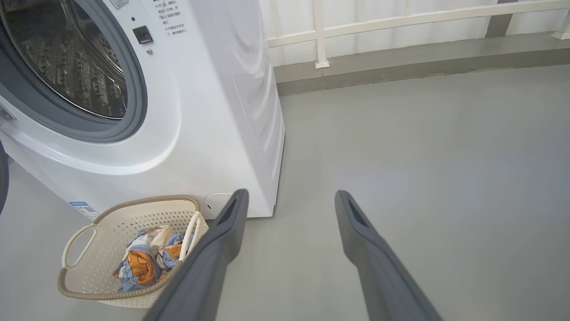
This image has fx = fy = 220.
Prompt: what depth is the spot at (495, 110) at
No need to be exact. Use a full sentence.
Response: The range from the camera to the spot at (495, 110) is 0.68 meters.

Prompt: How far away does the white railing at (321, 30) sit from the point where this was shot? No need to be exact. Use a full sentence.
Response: Relative to the camera, the white railing at (321, 30) sits at a depth of 0.96 meters.

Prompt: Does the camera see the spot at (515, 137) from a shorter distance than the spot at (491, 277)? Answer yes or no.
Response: No.

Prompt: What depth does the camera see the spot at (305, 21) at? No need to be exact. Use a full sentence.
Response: Seen from the camera, the spot at (305, 21) lies at a depth of 0.97 meters.

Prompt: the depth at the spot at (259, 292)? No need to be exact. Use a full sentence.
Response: Along the camera's viewing axis, the spot at (259, 292) is 0.43 meters out.

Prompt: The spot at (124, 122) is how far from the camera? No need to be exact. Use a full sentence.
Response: The scene depth at the spot at (124, 122) is 0.40 meters.

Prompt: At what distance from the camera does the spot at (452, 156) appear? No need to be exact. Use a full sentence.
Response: The camera is separated from the spot at (452, 156) by 0.58 meters.

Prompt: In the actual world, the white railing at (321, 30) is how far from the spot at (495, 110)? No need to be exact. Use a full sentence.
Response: The vector from the white railing at (321, 30) to the spot at (495, 110) has a length of 0.70 meters.

